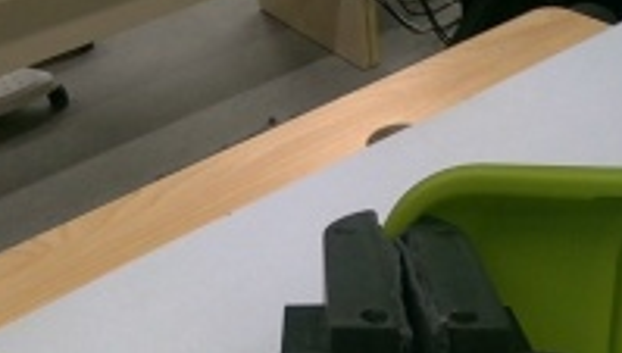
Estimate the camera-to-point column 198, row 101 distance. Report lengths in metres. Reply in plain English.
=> 1.85 meters, roughly.
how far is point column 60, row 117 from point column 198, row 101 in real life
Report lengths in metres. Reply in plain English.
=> Close to 0.38 meters.
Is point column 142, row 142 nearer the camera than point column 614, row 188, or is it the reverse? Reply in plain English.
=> It's point column 614, row 188.
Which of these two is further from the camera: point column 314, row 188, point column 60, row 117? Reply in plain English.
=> Point column 60, row 117, it's more distant.
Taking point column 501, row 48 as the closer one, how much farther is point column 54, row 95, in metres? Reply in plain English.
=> Depth difference is 1.28 meters.
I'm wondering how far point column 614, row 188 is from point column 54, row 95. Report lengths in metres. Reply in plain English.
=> Close to 1.95 meters.
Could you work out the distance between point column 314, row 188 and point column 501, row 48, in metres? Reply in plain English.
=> Just about 0.26 meters.
